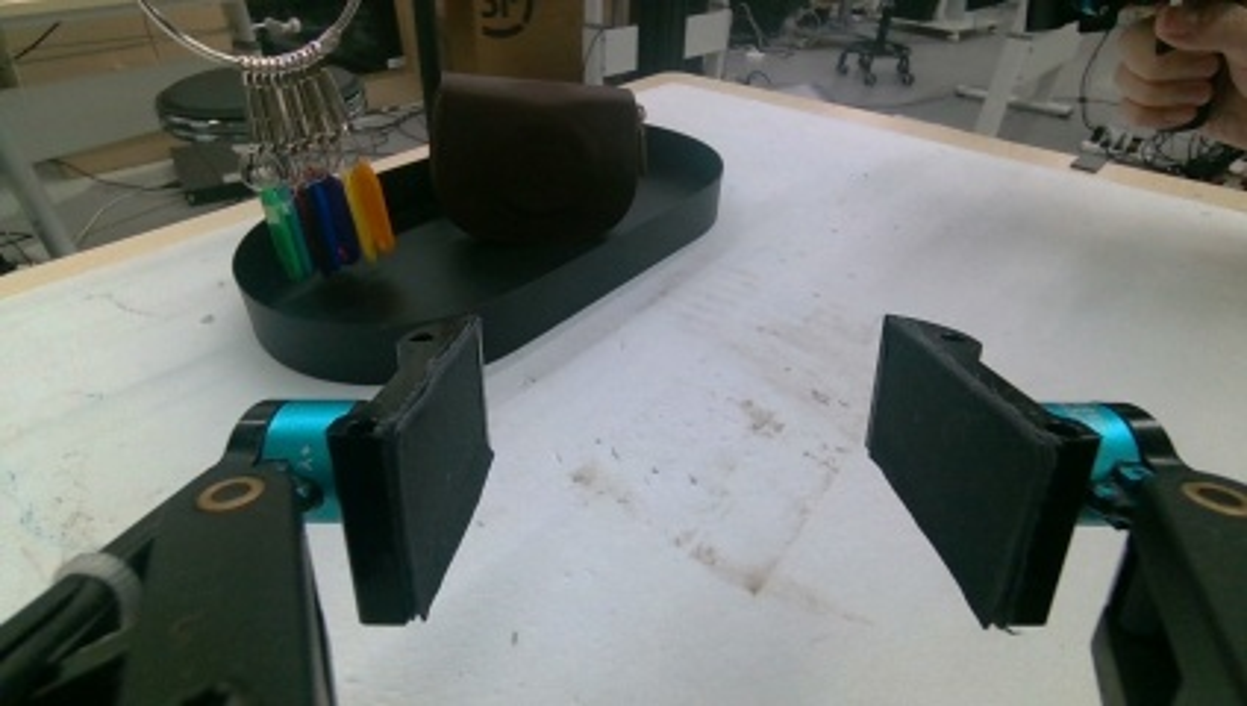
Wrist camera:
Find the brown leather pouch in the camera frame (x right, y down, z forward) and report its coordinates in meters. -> [-0.045, -0.107, 0.321]
